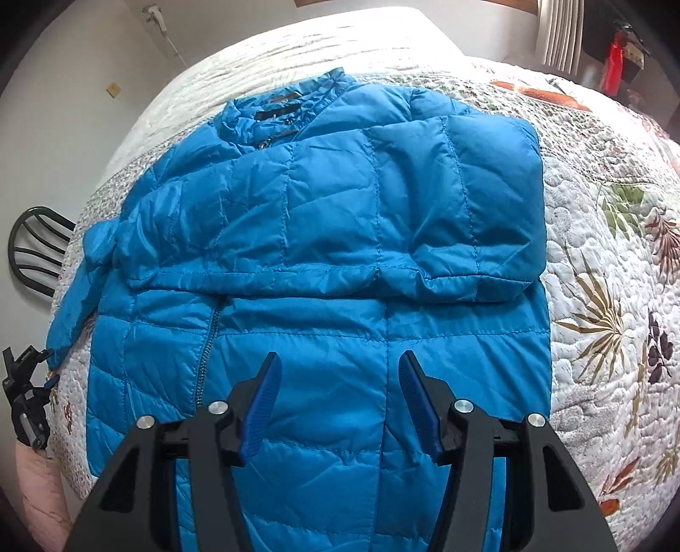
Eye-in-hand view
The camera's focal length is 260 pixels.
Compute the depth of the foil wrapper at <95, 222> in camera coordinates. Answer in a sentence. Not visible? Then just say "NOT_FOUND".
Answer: NOT_FOUND
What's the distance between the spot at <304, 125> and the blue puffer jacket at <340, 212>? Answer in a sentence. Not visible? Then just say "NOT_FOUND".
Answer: It's about 13.6 centimetres.
